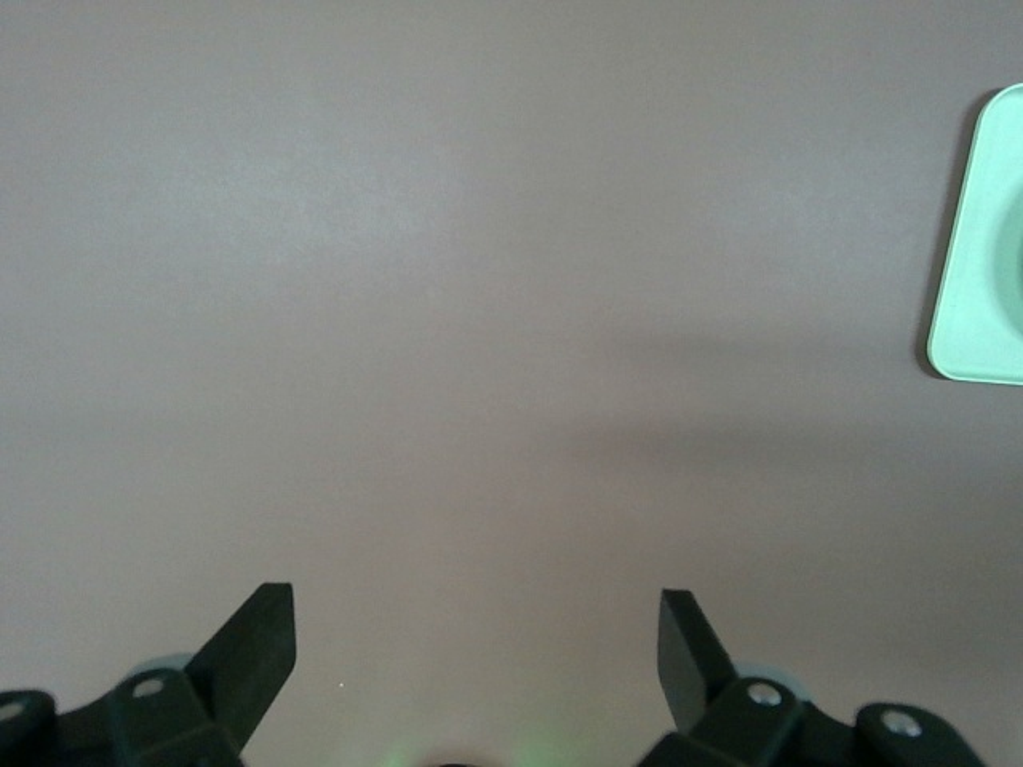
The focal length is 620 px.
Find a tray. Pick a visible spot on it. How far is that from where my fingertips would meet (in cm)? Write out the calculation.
Where the fingertips would meet: at (477, 624), depth ~ 16.4 cm
Tray: at (980, 256), depth ~ 57.4 cm
Ahead = object depth - fingertip depth = 57.4 - 16.4 = 41.0 cm
Right of the fingertips ~ 44.5 cm
Down from the fingertips ~ -18.8 cm
Total distance = sqrt(ahead**2 + right**2 + down**2) = sqrt(41.0**2 + 44.5**2 + (-18.8)**2) = 63.4 cm
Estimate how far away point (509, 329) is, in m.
0.590
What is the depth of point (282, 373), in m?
0.599
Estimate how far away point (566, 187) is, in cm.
56.6
